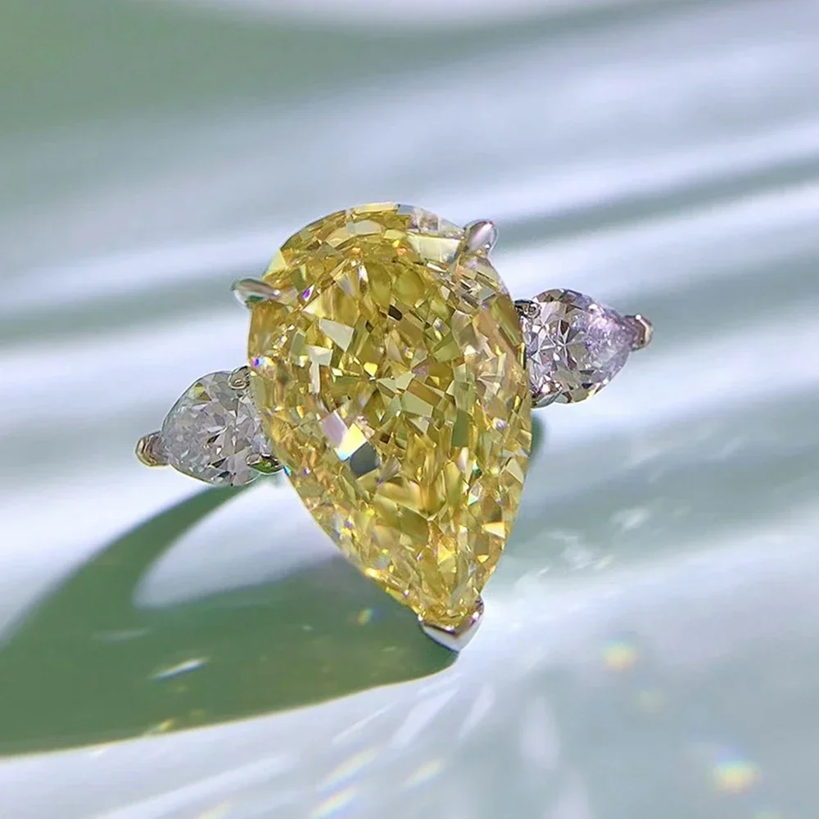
Along the viewing direction, how far away is the white side gemstone at (573, 345)? Reply in plain English.
Answer: From the viewpoint of this photo, the white side gemstone at (573, 345) is 74 mm away.
How much is the width of the ring? Reply in plain English.
Answer: Measured across, the ring comes to 20 mm.
What distance separates the polished silver setting at (453, 632) from the white side gemstone at (573, 345)? Reply in plain English.
Answer: Between the polished silver setting at (453, 632) and the white side gemstone at (573, 345), the distance is 14 mm.
